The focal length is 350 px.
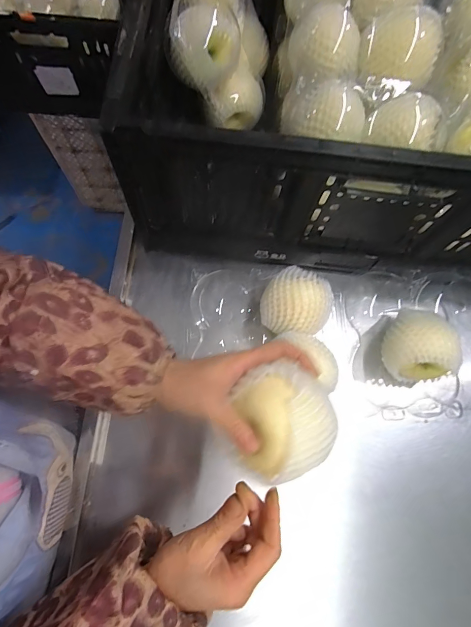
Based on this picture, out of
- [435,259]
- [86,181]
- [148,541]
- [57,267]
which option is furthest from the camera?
[86,181]

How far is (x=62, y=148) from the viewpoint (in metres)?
1.162

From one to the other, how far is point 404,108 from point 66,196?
1416mm

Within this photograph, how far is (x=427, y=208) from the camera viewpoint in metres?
0.410

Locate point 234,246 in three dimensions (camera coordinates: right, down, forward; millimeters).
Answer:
(-3, -92, 506)

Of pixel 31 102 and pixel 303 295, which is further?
pixel 31 102

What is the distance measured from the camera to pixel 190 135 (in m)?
0.326

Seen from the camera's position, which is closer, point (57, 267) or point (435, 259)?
point (57, 267)

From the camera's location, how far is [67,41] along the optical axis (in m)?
0.729

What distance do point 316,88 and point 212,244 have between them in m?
0.219

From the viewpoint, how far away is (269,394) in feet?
0.870

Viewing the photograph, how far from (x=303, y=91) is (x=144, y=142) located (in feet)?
0.708

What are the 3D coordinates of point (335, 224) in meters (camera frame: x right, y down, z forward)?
(0.125, -0.109, 0.457)

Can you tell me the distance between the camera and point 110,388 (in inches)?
10.93

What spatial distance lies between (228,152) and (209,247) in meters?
0.183

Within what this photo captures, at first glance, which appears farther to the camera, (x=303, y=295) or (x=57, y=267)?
(x=303, y=295)

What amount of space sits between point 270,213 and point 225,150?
12.2cm

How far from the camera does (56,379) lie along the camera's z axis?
11.03 inches

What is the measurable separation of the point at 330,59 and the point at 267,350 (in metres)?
0.374

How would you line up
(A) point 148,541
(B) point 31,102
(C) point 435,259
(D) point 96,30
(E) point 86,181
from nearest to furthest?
(A) point 148,541, (C) point 435,259, (D) point 96,30, (B) point 31,102, (E) point 86,181

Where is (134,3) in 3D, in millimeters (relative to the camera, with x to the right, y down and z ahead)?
(-101, -304, 365)

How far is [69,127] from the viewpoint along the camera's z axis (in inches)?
42.39

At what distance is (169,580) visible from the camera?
0.245 metres
